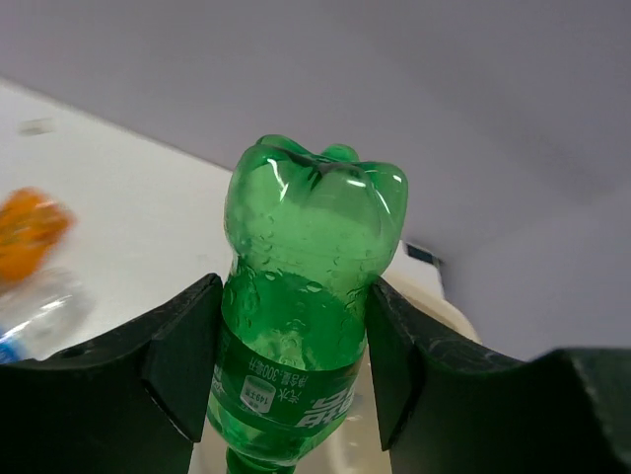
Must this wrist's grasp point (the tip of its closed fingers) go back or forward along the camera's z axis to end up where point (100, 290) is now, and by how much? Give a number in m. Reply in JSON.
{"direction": "forward", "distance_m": 0.305}

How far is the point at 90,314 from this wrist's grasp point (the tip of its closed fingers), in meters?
0.38

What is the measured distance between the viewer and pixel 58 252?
0.44 metres

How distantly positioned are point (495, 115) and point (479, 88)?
0.208 feet

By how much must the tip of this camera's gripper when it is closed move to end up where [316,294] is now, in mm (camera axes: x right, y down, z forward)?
(8, 0, -31)

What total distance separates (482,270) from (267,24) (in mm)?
723

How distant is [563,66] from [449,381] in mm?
590

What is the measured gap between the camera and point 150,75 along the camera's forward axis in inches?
19.23

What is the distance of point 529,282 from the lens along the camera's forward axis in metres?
0.81

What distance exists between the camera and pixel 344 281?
0.392ft

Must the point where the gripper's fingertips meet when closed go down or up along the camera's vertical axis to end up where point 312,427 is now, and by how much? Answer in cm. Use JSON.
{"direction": "down", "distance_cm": 4.6}

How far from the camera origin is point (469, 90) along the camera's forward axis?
52.4cm

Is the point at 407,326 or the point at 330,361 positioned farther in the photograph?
the point at 330,361

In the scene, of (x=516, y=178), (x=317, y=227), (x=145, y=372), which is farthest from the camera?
(x=516, y=178)

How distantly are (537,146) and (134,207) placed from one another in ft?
2.06

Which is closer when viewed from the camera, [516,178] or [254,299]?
[254,299]

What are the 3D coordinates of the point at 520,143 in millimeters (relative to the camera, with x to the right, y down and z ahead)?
(342, -156, 618)

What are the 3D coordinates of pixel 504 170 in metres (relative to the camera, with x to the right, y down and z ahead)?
(0.345, -0.123, 0.676)

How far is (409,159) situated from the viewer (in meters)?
0.64

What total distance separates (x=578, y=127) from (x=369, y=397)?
0.52 m

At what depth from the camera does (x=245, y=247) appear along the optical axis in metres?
0.12

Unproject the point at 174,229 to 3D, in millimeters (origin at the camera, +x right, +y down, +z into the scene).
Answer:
(-189, -16, 545)

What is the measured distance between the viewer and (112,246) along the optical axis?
0.48m

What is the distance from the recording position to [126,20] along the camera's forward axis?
1.396 ft

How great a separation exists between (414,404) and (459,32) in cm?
49.0

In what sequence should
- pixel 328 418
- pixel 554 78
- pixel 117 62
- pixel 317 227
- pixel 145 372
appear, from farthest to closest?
1. pixel 554 78
2. pixel 117 62
3. pixel 328 418
4. pixel 317 227
5. pixel 145 372

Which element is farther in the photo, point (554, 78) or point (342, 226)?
point (554, 78)
